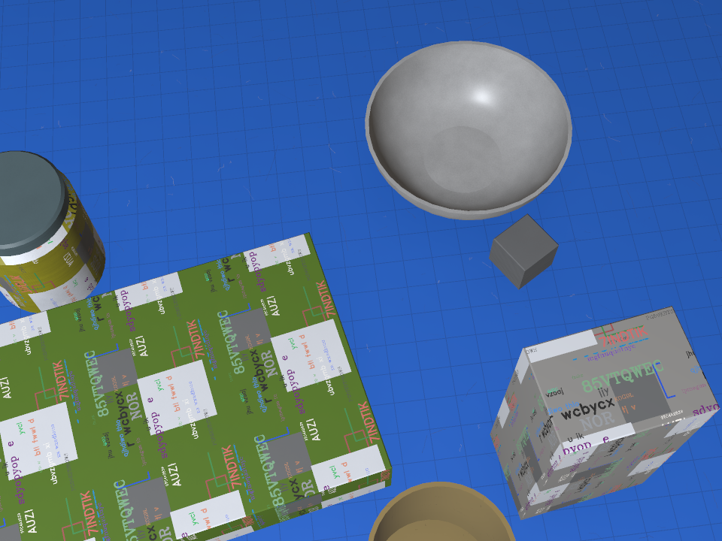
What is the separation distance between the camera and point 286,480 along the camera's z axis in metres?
0.66

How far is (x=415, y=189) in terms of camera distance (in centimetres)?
79.3

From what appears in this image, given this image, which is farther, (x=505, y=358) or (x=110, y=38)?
(x=110, y=38)

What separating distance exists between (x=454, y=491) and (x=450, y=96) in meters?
0.36

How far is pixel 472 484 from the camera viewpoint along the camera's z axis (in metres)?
0.70

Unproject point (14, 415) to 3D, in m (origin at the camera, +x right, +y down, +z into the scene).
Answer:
(-0.235, 0.098, 0.676)

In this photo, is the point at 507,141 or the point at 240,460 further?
the point at 507,141

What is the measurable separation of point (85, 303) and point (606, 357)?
1.208 feet

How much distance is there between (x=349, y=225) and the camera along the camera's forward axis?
2.605 ft

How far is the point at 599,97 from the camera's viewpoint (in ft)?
2.77

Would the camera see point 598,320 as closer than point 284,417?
No

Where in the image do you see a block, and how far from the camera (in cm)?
(523, 251), 74.4 cm

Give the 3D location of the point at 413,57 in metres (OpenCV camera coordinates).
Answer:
(0.042, -0.171, 0.798)

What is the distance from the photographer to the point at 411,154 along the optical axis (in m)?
0.81

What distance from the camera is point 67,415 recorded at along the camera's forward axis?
0.68 m

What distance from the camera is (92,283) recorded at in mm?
759

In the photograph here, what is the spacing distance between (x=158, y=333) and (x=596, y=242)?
0.35 m
